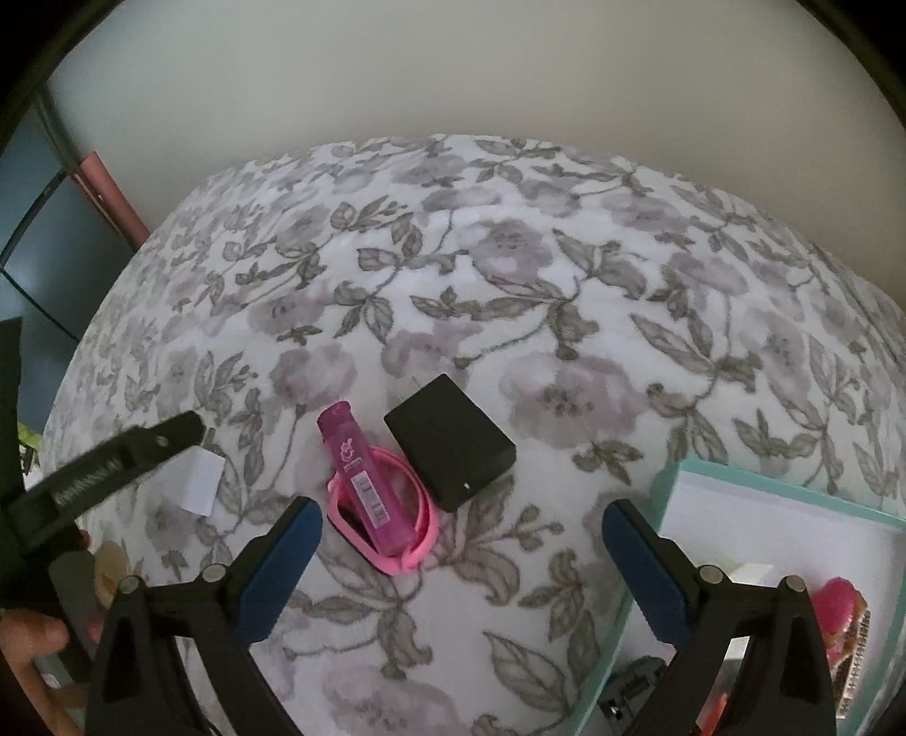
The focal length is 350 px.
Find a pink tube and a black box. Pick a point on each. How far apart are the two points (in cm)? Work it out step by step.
Pink tube: at (366, 487), depth ~ 15.0 cm
Black box: at (450, 442), depth ~ 15.2 cm
Offset in the image plane ~ 4.3 cm
Depth offset = 15.2 - 15.0 = 0.2 cm
Straight-line distance = sqrt(offset in the image plane**2 + depth offset**2) = sqrt(4.3**2 + 0.2**2) = 4.3 cm
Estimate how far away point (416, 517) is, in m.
0.167
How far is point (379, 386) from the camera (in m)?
0.201
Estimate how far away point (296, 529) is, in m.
0.089
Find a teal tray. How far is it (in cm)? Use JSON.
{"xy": [727, 474], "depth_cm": 12.5}
